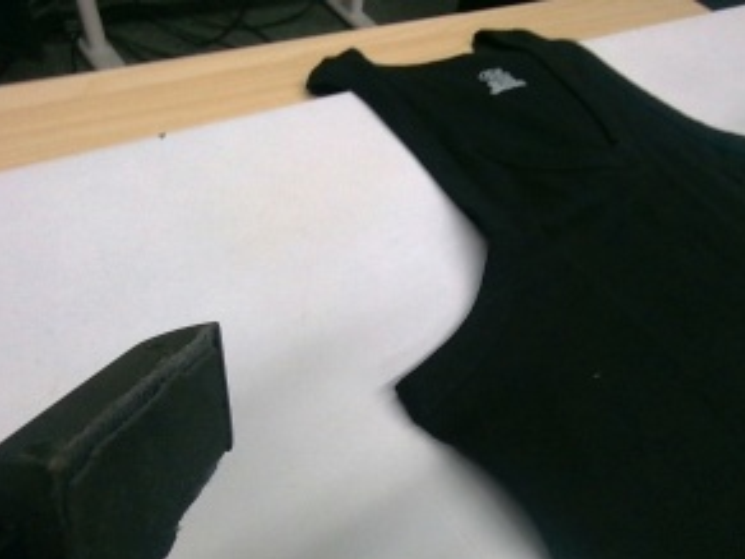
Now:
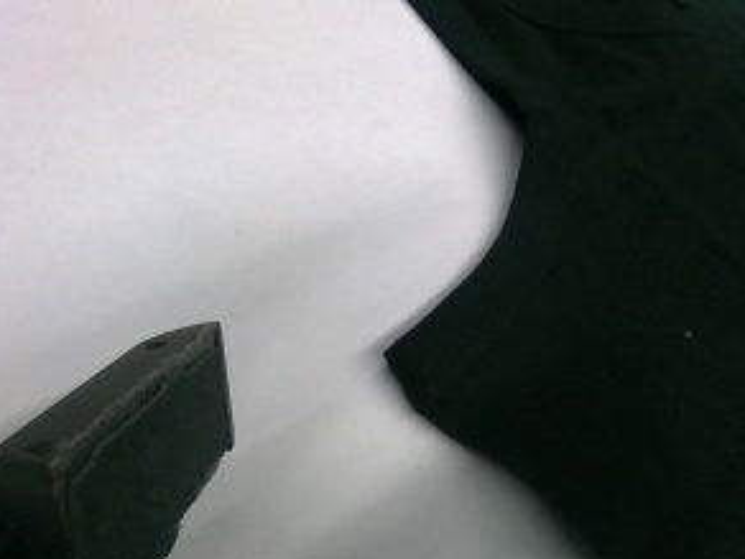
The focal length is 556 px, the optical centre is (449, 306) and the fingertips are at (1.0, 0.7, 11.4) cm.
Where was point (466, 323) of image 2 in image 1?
[446, 368]
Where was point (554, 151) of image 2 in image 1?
[509, 257]
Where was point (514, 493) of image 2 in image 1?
[492, 491]
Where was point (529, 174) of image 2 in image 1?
[491, 272]
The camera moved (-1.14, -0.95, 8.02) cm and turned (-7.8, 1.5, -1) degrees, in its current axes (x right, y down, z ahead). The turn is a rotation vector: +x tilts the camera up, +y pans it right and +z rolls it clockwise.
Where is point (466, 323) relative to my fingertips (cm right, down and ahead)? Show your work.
Match in image 1: (446, 368)
Lens distortion: small
Corrected for the turn = (446, 368) rotated by (7.8, -1.5, 1) degrees = (431, 292)
Shift in x = 431 − 466 = -35 px
Pixels from centre = 431 − 449 = -18 px
Depth = (focal length × move right − pixels from centre × move ahead) / shift = (556 × (-1.14) − (-18) × 8.02) / (-35) = (-633.84 − (-144.36)) / (-35) = -489.48 / (-35) = 14.0 cm
Right of the camera = (x − centre x) × depth / focal length = (466 − 449) × 14.0 / 556 = 0.4 cm
Down from the camera = (y − centre y) × depth / focal length = (323 − 306) × 14.0 / 556 = 0.4 cm
From the fingertips = (right, down, depth) − fingertips = (0.4, 0.4, 14.0) − (1.0, 0.7, 11.4) = (-0.6, -0.3, 2.6) cm
Between the fingers? no
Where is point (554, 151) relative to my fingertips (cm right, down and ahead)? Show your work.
Match in image 1: (509, 257)
Lens distortion: small
Corrected for the turn = (509, 257) rotated by (7.8, -1.5, 1) degrees = (497, 180)
Shift in x = 497 − 554 = -57 px
Pixels from centre = 497 − 449 = 48 px
Depth = (focal length × move right − pixels from centre × move ahead) / shift = (556 × (-1.14) − 48 × 8.02) / (-57) = (-633.84 − 384.96) / (-57) = -1018.8 / (-57) = 17.9 cm
Right of the camera = (x − centre x) × depth / focal length = (554 − 449) × 17.9 / 556 = 3.4 cm
Down from the camera = (y − centre y) × depth / focal length = (151 − 306) × 17.9 / 556 = -5.0 cm
From the fingertips = (right, down, depth) − fingertips = (3.4, -5.0, 17.9) − (1.0, 0.7, 11.4) = (2.4, -5.7, 6.5) cm
Between the fingers? no
